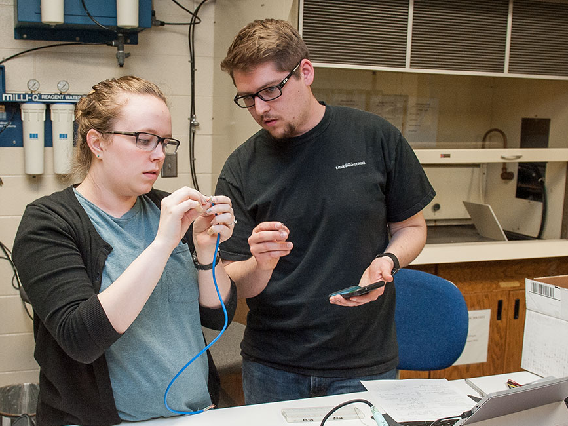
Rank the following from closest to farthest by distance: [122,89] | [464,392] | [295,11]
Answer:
[122,89] → [464,392] → [295,11]

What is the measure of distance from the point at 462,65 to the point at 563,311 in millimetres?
1543

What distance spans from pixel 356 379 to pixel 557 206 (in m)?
2.15

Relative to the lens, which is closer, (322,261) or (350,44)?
(322,261)

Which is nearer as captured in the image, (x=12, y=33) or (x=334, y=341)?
(x=334, y=341)

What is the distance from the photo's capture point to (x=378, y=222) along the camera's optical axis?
163cm

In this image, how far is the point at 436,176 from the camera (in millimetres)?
3227

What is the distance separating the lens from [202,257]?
1.33 meters

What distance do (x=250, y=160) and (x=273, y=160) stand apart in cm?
8

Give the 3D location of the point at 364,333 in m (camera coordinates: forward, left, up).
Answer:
(1.59, -0.19, -0.30)

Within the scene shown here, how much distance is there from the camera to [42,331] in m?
1.21

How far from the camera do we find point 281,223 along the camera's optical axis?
140cm

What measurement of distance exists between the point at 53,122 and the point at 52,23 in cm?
42

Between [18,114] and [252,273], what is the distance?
1.68 metres

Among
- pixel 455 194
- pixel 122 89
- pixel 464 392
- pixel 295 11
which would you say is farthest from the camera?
pixel 455 194

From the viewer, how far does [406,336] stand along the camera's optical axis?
2002 millimetres

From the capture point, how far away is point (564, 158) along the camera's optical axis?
10.4 ft

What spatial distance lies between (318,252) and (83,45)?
1.75 meters

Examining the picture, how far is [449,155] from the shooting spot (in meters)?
2.89

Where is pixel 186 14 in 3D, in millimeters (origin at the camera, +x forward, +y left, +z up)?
(2914, 452, 914)

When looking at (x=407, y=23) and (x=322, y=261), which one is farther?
(x=407, y=23)

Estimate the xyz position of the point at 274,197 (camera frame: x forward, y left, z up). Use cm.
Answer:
(160, 3, 4)

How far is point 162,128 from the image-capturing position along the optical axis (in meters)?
1.25
